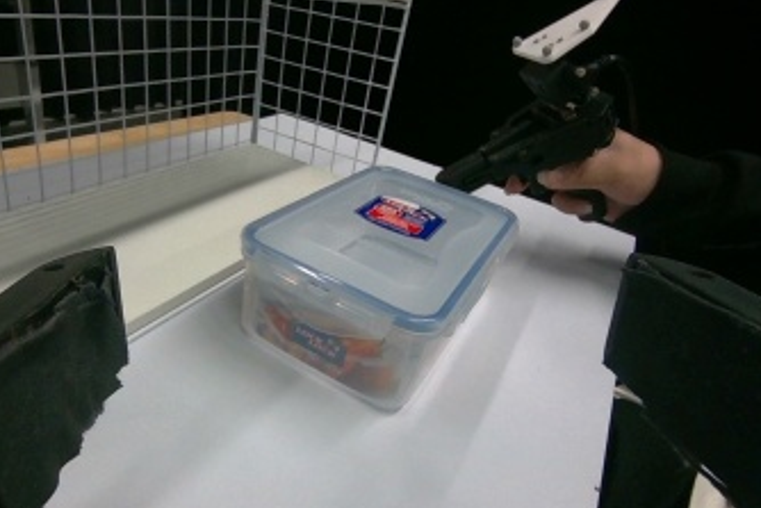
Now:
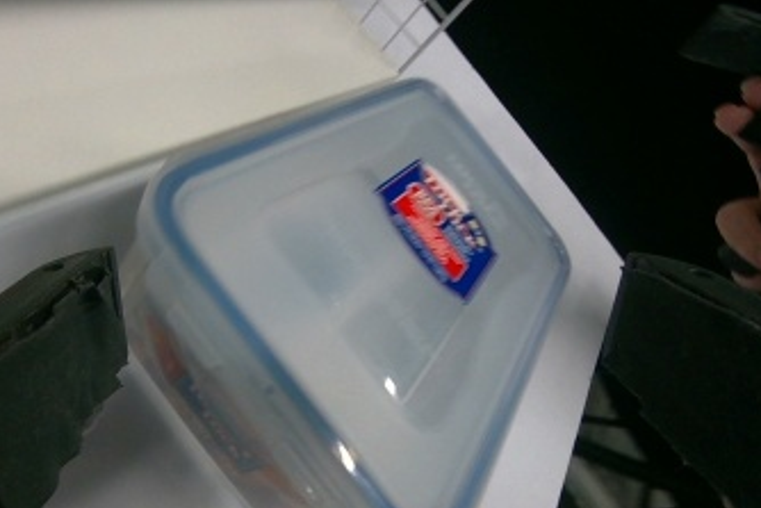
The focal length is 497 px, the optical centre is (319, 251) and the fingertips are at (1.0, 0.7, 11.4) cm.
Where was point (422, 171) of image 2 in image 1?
[382, 199]
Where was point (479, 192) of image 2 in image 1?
[426, 199]
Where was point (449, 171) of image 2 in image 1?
[402, 196]
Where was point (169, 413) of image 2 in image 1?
[295, 363]
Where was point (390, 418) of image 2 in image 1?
[397, 286]
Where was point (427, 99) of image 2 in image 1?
[380, 172]
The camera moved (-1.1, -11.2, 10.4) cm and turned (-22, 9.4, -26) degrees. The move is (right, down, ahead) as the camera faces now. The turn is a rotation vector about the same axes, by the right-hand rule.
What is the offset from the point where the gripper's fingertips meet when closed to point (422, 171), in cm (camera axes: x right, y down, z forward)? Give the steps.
Match in image 1: (382, 199)
Lens distortion: small
With the camera's turn undone = (382, 199) rotated by (22, -9.4, 26) degrees = (368, 15)
Disparity in y = 15 - 171 = -156 px
Pixels from centre = 15 - 251 = -236 px
Depth = (focal length * move down - pixels from centre * move ahead) / disparity = (497 * (-11.2) - (-236) * 10.4) / (-156) = (-5566.4 - (-2454.4)) / (-156) = -3112 / (-156) = 19.9 cm
Right of the camera = (x - centre x) * depth / focal length = (422 - 319) * 19.9 / 497 = 4.1 cm
Down from the camera = (y - centre y) * depth / focal length = (171 - 251) * 19.9 / 497 = -3.2 cm
From the fingertips = (right, down, depth) - fingertips = (4.1, -3.2, 19.9) - (1.0, 0.7, 11.4) = (3.1, -3.9, 8.5) cm
Would the fingertips close on that exact spot? no
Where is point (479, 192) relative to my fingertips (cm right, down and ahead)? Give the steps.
Match in image 1: (426, 199)
Lens distortion: small
With the camera's turn undone = (426, 199) rotated by (22, -9.4, 26) degrees = (409, 39)
Disparity in y = 39 - 192 = -153 px
Pixels from centre = 39 - 251 = -212 px
Depth = (focal length * move down - pixels from centre * move ahead) / disparity = (497 * (-11.2) - (-212) * 10.4) / (-153) = (-5566.4 - (-2204.8)) / (-153) = -3361.6 / (-153) = 22.0 cm
Right of the camera = (x - centre x) * depth / focal length = (479 - 319) * 22.0 / 497 = 7.1 cm
Down from the camera = (y - centre y) * depth / focal length = (192 - 251) * 22.0 / 497 = -2.6 cm
From the fingertips = (right, down, depth) - fingertips = (7.1, -2.6, 22.0) - (1.0, 0.7, 11.4) = (6.1, -3.3, 10.6) cm
Would the fingertips close on that exact spot? no
